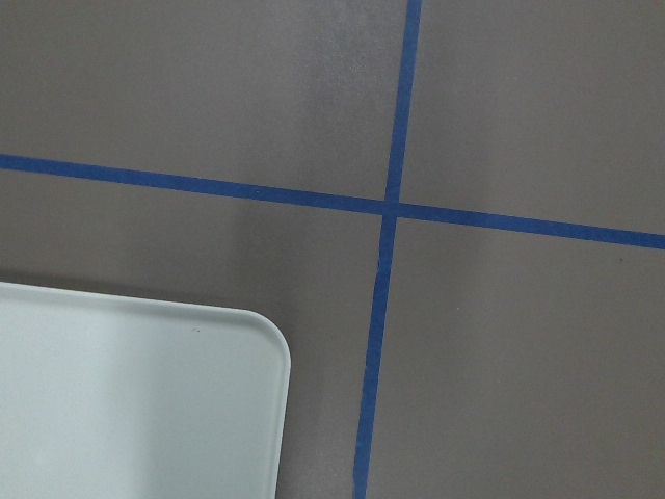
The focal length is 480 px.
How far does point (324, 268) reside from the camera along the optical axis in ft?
1.077

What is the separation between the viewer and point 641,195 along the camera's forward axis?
33.8 cm

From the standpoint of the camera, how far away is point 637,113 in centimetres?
34.2

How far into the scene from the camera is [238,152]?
334mm

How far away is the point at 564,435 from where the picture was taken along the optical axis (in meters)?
0.324

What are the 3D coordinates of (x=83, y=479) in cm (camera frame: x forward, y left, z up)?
(31.1, 16.2, -15.1)

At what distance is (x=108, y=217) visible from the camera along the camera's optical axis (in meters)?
0.328

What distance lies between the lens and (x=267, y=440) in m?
0.316

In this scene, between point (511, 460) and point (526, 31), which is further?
point (526, 31)

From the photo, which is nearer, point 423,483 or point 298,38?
point 423,483

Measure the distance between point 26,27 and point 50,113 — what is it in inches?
2.60

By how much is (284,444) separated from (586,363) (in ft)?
0.697

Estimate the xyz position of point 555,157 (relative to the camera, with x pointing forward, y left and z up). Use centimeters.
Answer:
(33.9, -15.7, 6.4)

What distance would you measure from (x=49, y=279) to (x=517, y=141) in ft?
1.105

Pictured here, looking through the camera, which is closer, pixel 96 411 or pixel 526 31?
pixel 96 411

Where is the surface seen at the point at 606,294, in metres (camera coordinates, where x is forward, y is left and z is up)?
(0.332, -0.190, -0.033)

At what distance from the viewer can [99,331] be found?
319 millimetres

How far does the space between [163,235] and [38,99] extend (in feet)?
0.429

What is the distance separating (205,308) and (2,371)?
0.140m

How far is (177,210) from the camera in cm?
32.9
